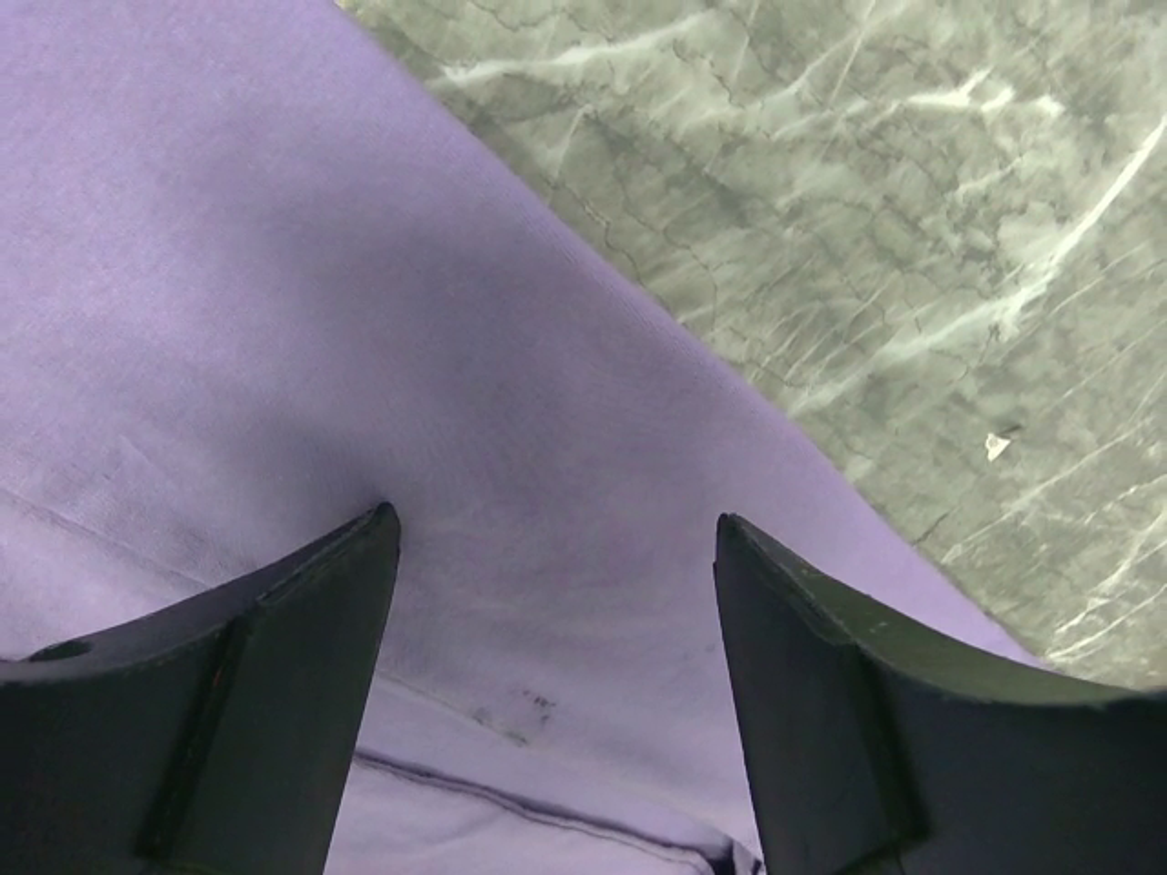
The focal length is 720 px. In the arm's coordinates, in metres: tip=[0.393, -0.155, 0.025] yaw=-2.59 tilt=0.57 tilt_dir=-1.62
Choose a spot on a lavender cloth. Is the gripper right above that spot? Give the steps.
Lavender cloth: at (289, 308)
Where the gripper would land: (538, 503)
Gap right in the image ≈ -0.045 m
Gap up in the image ≈ 0.047 m
Image right, in the arm's axes = (cos(yaw), sin(yaw)) = (cos(-2.59), sin(-2.59)) = (-0.852, -0.524)
Image up, in the arm's axes = (-sin(yaw), cos(yaw)) = (0.524, -0.852)
Move = gap right · image right + gap up · image up = -0.045 · (-0.852, -0.524) + 0.047 · (0.524, -0.852) = (0.063, -0.016) m
Goal = tip + move = (0.393, -0.155) + (0.063, -0.016) = (0.456, -0.171) m
Distance to move = √(0.063² + (-0.016)²) = 0.065 m
Lined up (within 0.02 m)? 0.065 ≥ 0.02, so no
